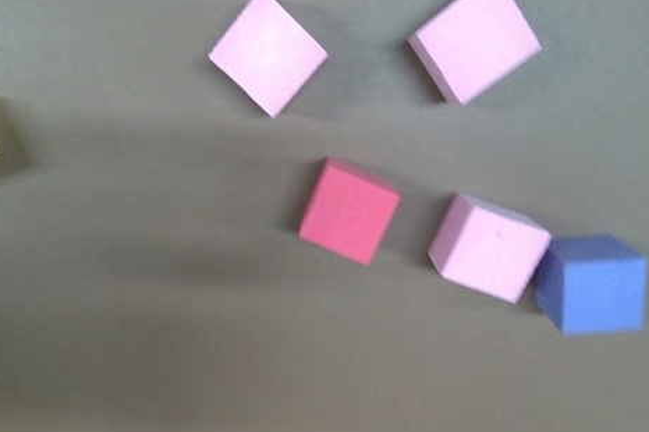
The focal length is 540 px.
[request] In a left-right mirrored copy of the photo, which side of the pink block @ (351, 208) is the pink matte foam cube @ (481, 38) on, left or right?
A) right
B) left
[reply] B
[request] If someone named the wrong side of the pink block @ (351, 208) for the pink matte foam cube @ (481, 38) from the camera's view, which side would the error say: left or right?
A) left
B) right
[reply] A
